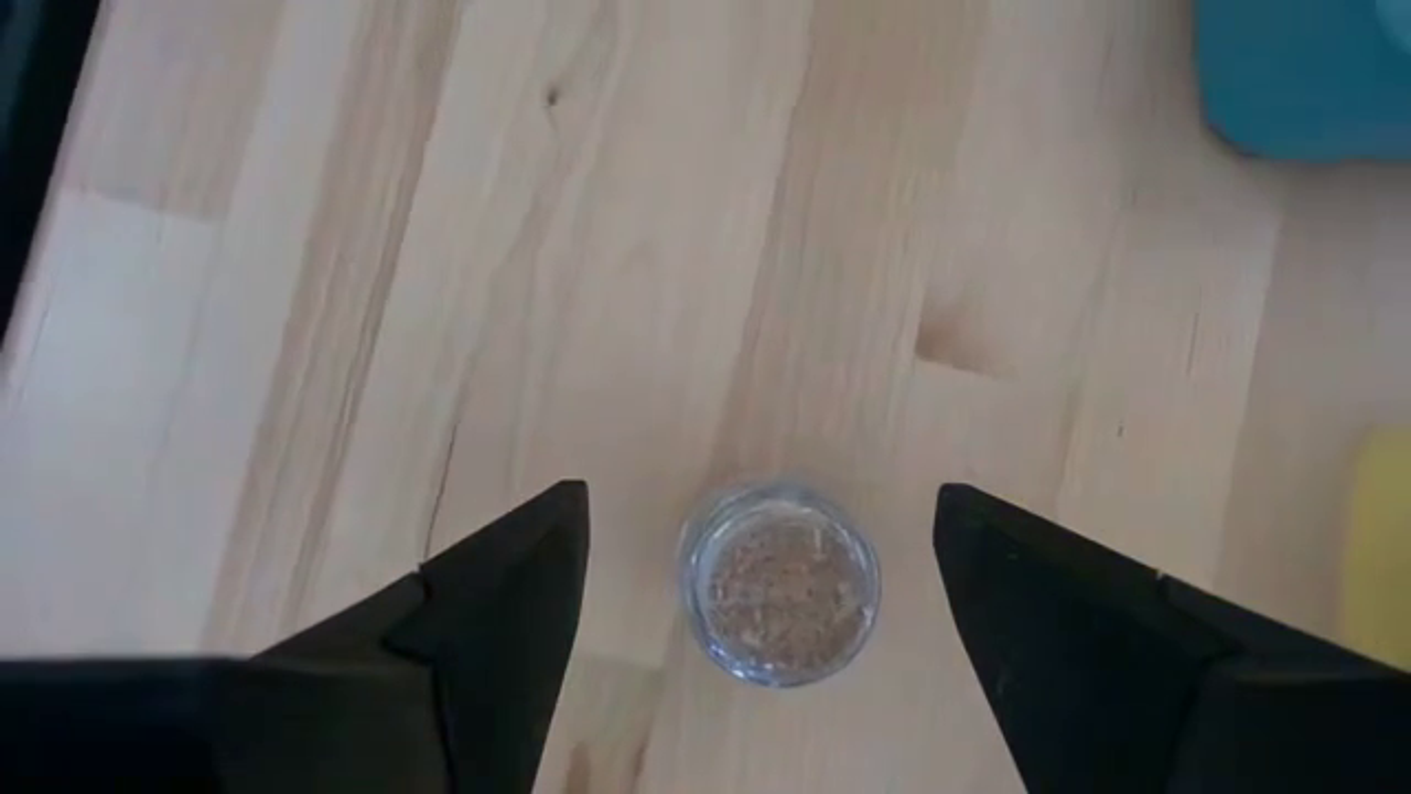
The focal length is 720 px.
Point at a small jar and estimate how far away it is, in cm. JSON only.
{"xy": [777, 583], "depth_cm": 13.2}
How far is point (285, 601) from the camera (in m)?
0.186
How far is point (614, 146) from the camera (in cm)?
19.3
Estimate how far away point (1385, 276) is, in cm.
20.0
